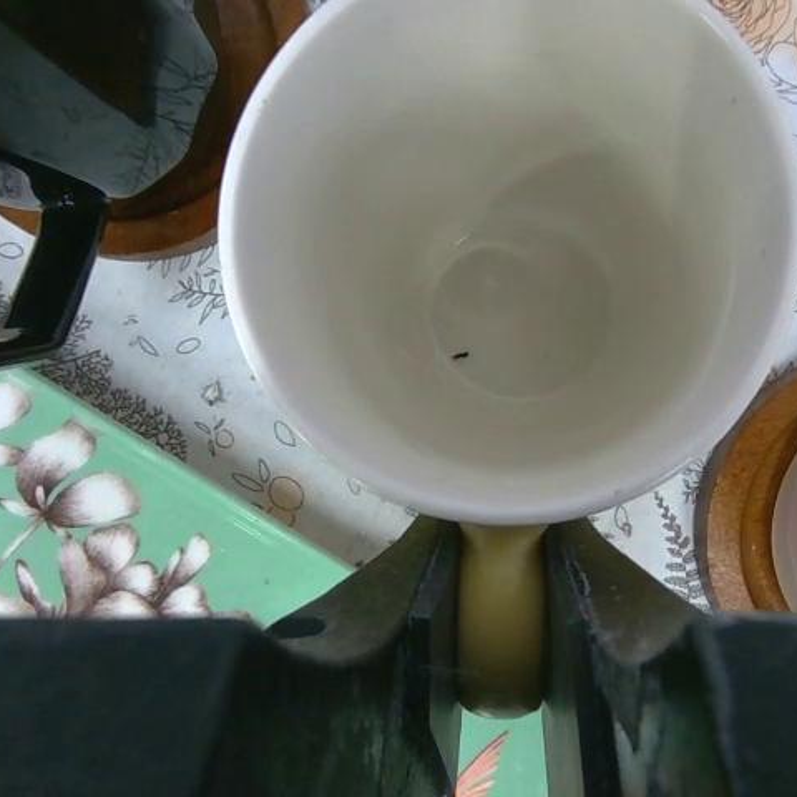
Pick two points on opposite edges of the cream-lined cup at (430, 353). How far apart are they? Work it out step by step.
Actual size ≈ 7.1 cm
Edge pixels: (244, 353), (774, 353)
Apparent size = 774 - 244 = 530 px
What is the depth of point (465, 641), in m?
0.110
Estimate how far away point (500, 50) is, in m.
0.112
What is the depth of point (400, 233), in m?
0.137
